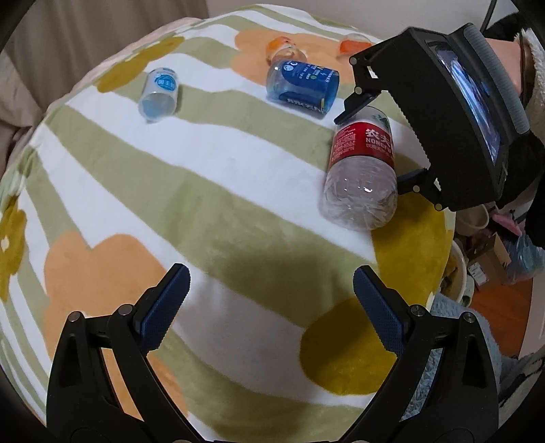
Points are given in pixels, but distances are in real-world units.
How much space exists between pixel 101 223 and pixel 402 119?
42.1 cm

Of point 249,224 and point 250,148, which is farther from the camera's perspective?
point 250,148

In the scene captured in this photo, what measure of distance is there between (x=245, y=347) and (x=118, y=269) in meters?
0.143

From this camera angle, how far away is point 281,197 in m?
0.193

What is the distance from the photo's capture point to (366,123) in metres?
0.170

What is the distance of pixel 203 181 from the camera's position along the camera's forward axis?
20.2cm

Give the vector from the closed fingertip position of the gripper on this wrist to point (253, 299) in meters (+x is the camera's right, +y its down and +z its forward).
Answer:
(-0.014, 0.034, 0.025)

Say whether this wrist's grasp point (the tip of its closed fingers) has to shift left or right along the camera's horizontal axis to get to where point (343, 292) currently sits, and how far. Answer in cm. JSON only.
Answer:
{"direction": "right", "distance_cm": 5.8}

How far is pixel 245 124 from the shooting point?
237 mm

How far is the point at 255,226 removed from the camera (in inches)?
7.14

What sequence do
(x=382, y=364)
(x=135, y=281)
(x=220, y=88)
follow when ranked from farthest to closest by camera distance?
(x=220, y=88) > (x=135, y=281) > (x=382, y=364)

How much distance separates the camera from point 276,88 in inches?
9.40

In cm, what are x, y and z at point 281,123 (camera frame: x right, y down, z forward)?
(1.1, -10.8, 23.8)

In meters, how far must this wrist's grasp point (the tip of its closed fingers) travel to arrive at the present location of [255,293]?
0.042

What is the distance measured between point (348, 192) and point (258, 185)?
3.35 inches

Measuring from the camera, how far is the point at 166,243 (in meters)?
0.176

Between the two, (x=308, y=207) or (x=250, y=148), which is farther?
(x=250, y=148)

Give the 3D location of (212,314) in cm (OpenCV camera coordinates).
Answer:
(-4.8, 8.2, 15.1)

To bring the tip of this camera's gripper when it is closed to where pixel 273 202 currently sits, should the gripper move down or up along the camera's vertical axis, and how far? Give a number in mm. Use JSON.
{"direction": "up", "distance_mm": 44}

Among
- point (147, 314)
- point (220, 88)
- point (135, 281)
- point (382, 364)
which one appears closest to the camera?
point (147, 314)

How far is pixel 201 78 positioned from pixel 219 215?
0.842 feet

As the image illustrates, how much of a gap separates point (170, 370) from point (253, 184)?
192mm

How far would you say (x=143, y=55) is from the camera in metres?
0.307

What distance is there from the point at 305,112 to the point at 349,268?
7.79 inches

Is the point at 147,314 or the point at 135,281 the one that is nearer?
the point at 147,314

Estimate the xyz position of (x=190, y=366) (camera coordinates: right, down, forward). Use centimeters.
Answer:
(-6.8, 12.9, 13.0)

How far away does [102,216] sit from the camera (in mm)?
189
